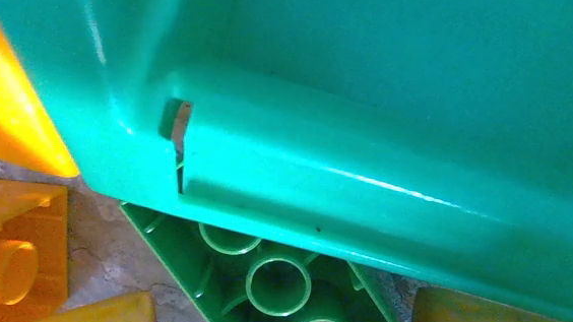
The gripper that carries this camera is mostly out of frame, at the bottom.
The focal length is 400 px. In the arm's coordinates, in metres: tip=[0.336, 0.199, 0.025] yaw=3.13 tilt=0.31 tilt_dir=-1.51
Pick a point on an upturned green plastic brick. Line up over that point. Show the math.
Upturned green plastic brick: pixel (279, 305)
Where the gripper would land: (285, 309)
Offset right in the image ≈ -0.001 m
Offset up in the image ≈ 0.007 m
Image right, in the arm's axes = (cos(yaw), sin(yaw)) = (cos(3.13), sin(3.13)) = (-1.000, 0.012)
Image up, in the arm's axes = (-sin(yaw), cos(yaw)) = (-0.012, -1.000)
Move = offset right × image right + offset up × image up = -0.001 × (-1.000, 0.012) + 0.007 × (-0.012, -1.000) = (0.001, -0.007) m
New position = tip + move = (0.336, 0.199) + (0.001, -0.007) = (0.337, 0.192) m
Length of the move = √(0.001² + (-0.007)²) = 0.007 m
Already lined up (within 0.02 m)? 0.007 < 0.02, so yes
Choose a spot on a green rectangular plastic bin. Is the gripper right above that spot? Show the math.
Green rectangular plastic bin: pixel (411, 67)
Where the gripper would land: (285, 309)
Offset right in the image ≈ 0.029 m
Offset up in the image ≈ 0.055 m
Image right, in the arm's axes = (cos(yaw), sin(yaw)) = (cos(3.13), sin(3.13)) = (-1.000, 0.012)
Image up, in the arm's axes = (-sin(yaw), cos(yaw)) = (-0.012, -1.000)
Move = offset right × image right + offset up × image up = 0.029 × (-1.000, 0.012) + 0.055 × (-0.012, -1.000) = (-0.030, -0.055) m
New position = tip + move = (0.336, 0.199) + (-0.030, -0.055) = (0.306, 0.144) m
Length of the move = √((-0.030)² + (-0.055)²) = 0.063 m
Lined up (within 0.02 m)? 0.063 ≥ 0.02, so no
